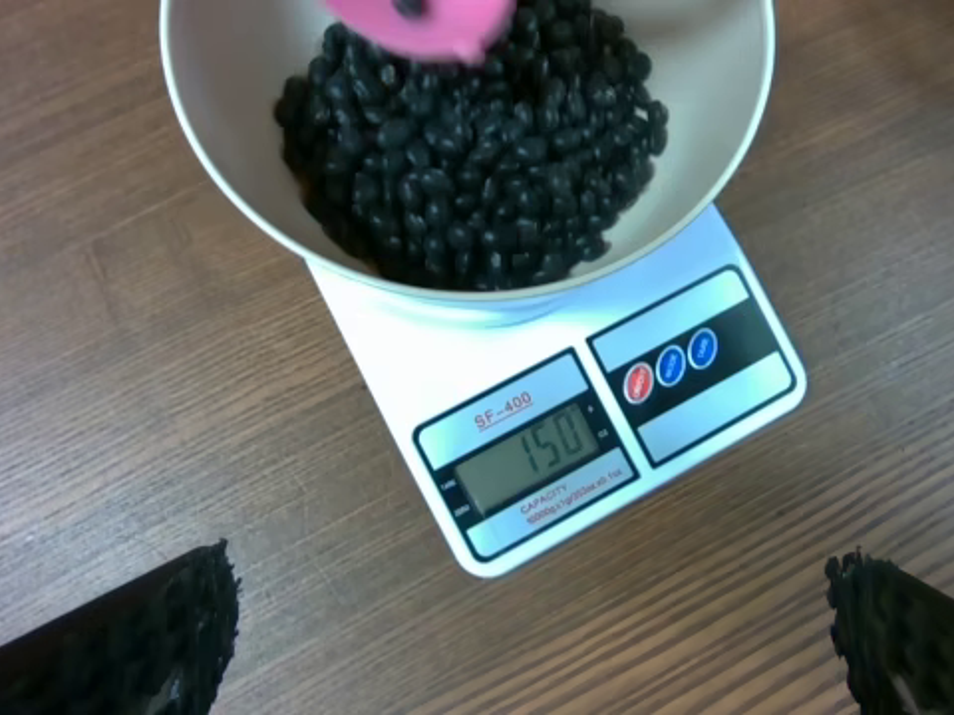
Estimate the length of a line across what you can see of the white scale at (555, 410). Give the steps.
Physical size ≈ 15.2 cm
Edge pixels: (390, 429), (742, 253)
Size in the image = √((742 − 390)² + (429 − 253)²) = 394 px
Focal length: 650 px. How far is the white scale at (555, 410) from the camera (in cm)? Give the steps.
Depth = focal length × physical size / size in the image = 650 × 15.2 / 394 = 25.1 cm
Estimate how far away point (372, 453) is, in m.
0.254
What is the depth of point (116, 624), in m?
0.070
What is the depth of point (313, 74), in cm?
22.4
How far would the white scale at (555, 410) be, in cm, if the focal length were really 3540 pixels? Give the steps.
Depth = focal length × physical size / size in the image = 3540 × 15.2 / 394 = 136.6 cm
